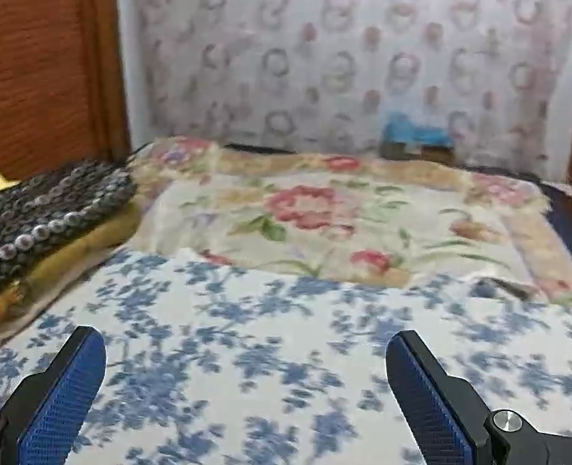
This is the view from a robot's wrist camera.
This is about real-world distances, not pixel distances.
What's the straight distance from the point at column 532, row 91 over to the point at column 61, row 1? Answer: That's roughly 204.4 centimetres.
Estimate the distance from the camera to the point at column 474, row 281. Answer: It's 84.6 centimetres away.
Which is nearer in depth, the point at column 571, row 235 or the point at column 532, row 91? Answer: Should be the point at column 571, row 235.
What's the depth of the point at column 345, row 139 in this frame? Answer: Around 212.0 centimetres.
